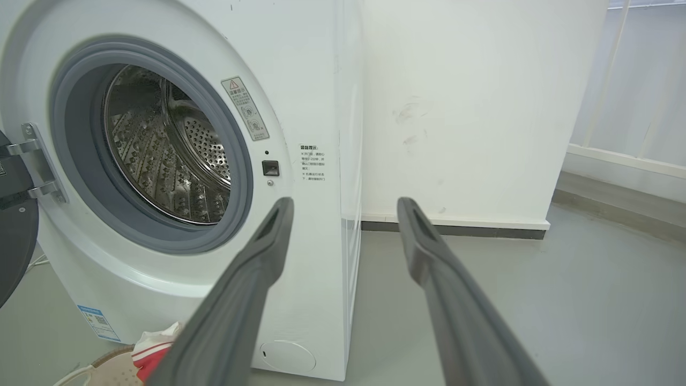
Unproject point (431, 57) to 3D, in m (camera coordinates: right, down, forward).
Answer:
(0.275, -0.403, 0.809)

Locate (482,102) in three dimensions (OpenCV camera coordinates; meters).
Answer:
(0.444, -0.275, 0.836)

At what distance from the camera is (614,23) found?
1.035 m

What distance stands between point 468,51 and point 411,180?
44.2 cm

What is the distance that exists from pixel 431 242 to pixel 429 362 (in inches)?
25.60

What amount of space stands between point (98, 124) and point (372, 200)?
0.811 metres

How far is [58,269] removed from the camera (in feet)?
1.696

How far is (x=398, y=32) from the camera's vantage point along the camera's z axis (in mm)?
795

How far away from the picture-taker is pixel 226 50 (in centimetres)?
31.0

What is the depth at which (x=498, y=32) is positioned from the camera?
755mm

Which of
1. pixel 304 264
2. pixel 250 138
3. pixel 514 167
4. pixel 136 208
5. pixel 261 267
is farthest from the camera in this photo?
pixel 514 167

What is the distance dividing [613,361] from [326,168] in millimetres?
795

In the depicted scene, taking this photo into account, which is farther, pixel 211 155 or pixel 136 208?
pixel 211 155

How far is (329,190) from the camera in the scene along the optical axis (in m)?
0.351

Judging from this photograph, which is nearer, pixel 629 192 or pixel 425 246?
pixel 425 246

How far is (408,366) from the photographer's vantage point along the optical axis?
58.4 centimetres

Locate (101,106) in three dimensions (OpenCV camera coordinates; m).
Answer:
(-0.430, -0.146, 0.460)

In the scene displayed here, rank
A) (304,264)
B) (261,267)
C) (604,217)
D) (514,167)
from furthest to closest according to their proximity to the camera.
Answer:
(604,217), (514,167), (304,264), (261,267)

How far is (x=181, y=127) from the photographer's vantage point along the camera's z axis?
2.608ft

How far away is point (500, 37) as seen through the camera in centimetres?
75.9

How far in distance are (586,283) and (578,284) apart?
0.031 m

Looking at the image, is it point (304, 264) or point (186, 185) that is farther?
point (186, 185)

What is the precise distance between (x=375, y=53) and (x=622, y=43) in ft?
3.664
